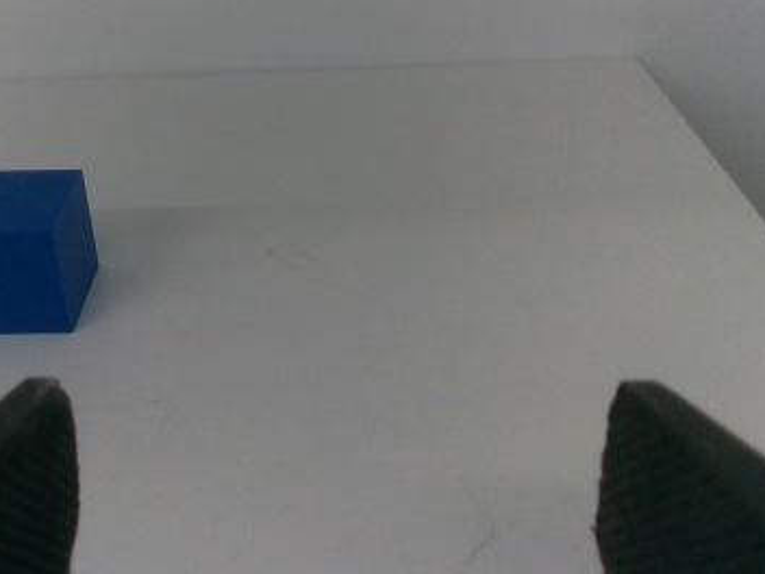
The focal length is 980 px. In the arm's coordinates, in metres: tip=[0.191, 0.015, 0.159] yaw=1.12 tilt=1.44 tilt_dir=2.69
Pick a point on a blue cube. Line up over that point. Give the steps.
Blue cube: at (11, 238)
Where the gripper would land: below the image
Gap right in the image: about -0.118 m
Gap up in the image: about 0.242 m
Image right, in the arm's axes = (cos(yaw), sin(yaw)) = (cos(1.12), sin(1.12)) = (0.436, 0.900)
Image up, in the arm's axes = (-sin(yaw), cos(yaw)) = (-0.900, 0.436)
Move = gap right * image right + gap up * image up = -0.118 * (0.436, 0.900) + 0.242 * (-0.900, 0.436) = (-0.269, -0.001) m
Target = tip + move = (0.191, 0.015) + (-0.269, -0.001) = (-0.078, 0.014) m
Distance to move = sqrt((-0.269)^2 + (-0.001)^2) = 0.269 m
Lined up before the move (within 0.02 m)? 0.269 >= 0.02, so no
